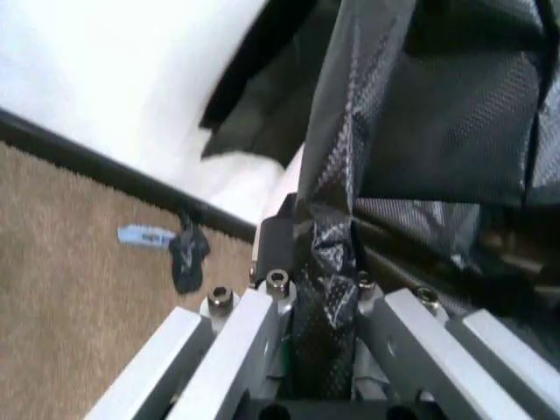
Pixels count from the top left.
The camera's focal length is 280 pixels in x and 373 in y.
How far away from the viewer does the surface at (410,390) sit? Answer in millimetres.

Roughly 72 millimetres from the viewpoint.

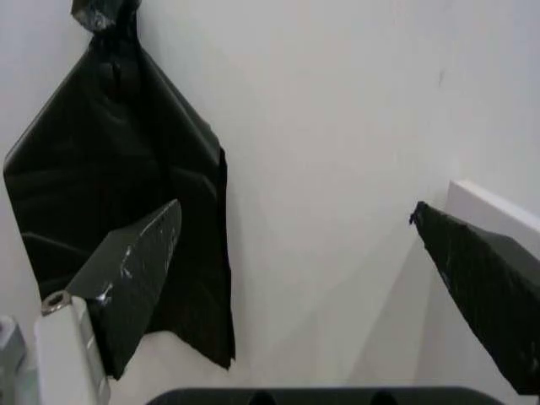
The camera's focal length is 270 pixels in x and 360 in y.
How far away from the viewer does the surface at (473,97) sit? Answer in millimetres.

Roughly 391 millimetres from the viewpoint.

